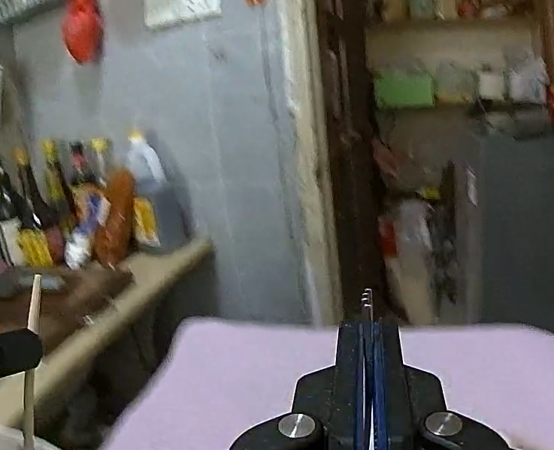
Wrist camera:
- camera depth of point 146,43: 903mm.
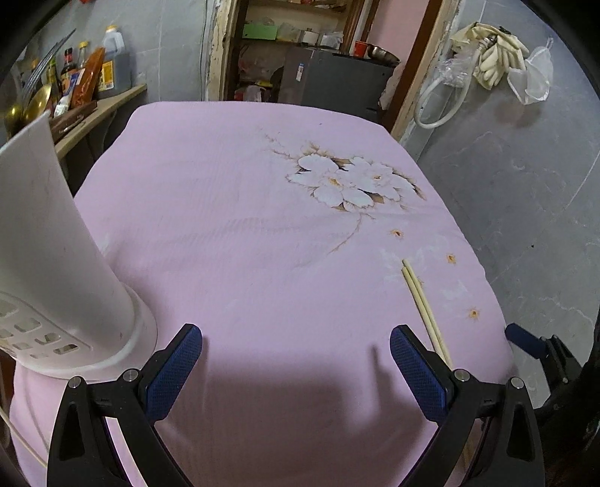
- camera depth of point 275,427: 101mm.
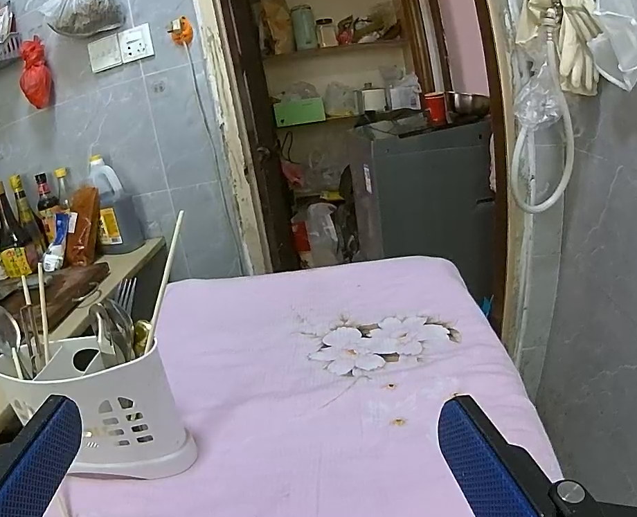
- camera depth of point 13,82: 883mm.
